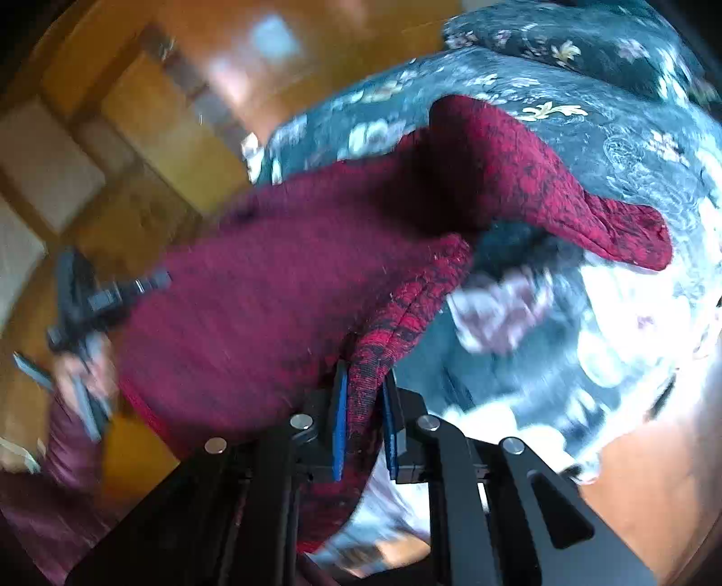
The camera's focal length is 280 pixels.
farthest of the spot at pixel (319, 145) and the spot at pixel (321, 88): the spot at pixel (321, 88)
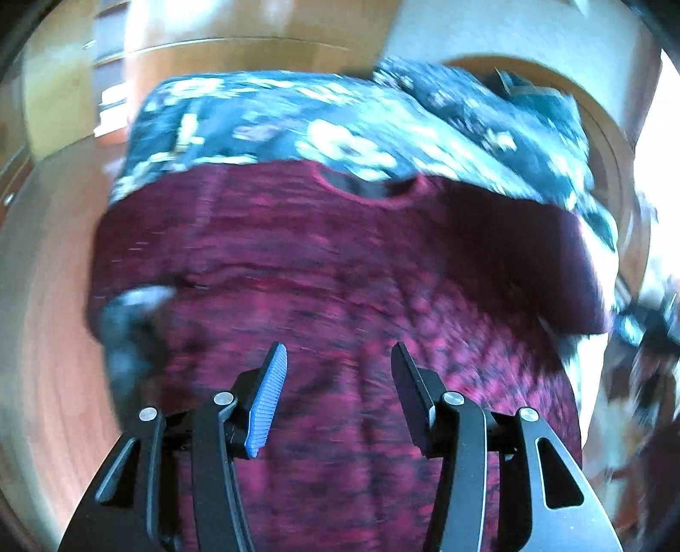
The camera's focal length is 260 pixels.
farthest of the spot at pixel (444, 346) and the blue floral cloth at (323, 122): the blue floral cloth at (323, 122)
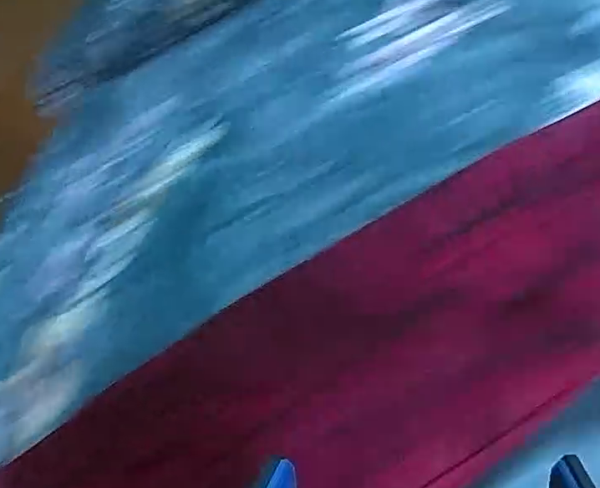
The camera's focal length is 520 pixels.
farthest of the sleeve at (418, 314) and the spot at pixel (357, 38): the spot at pixel (357, 38)
